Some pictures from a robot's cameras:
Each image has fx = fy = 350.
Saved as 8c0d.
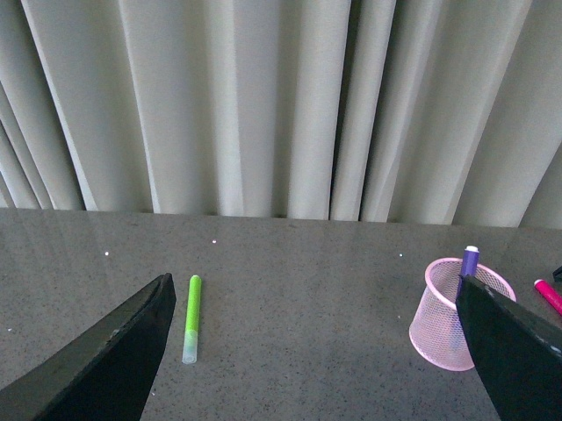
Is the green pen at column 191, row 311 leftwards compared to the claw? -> Yep
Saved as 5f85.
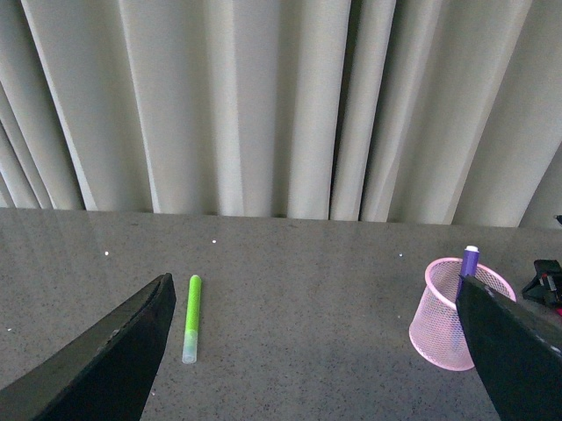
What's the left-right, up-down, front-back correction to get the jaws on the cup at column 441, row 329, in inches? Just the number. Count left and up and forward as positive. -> -6.5, -8.9, +7.4
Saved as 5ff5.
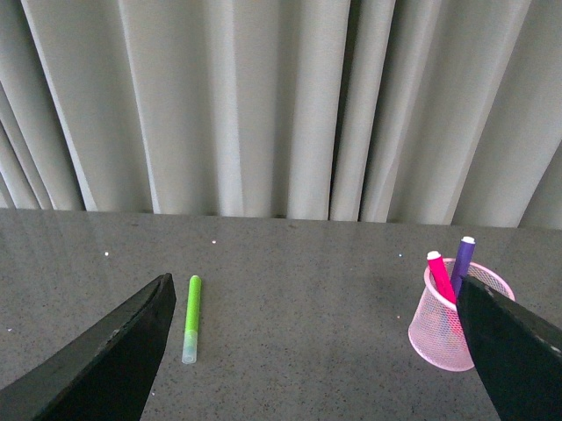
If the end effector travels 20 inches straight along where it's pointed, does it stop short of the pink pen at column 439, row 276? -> Nope
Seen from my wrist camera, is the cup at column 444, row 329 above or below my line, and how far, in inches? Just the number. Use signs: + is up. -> -8.8
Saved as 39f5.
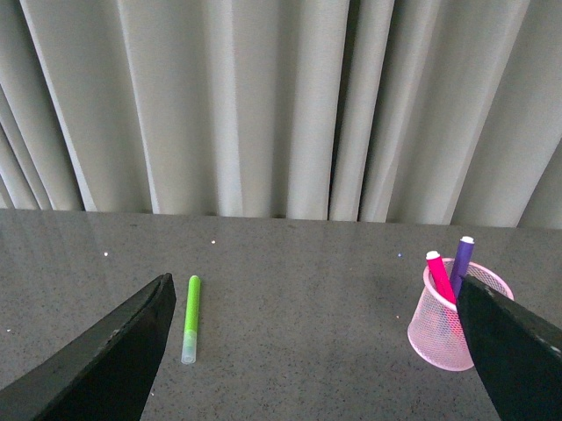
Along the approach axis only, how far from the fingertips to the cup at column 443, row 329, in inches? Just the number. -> 7.3
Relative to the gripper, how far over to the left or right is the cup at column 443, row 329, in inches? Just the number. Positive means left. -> -6.5
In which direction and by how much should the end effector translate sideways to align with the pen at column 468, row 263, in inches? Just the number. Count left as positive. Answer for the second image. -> -8.0
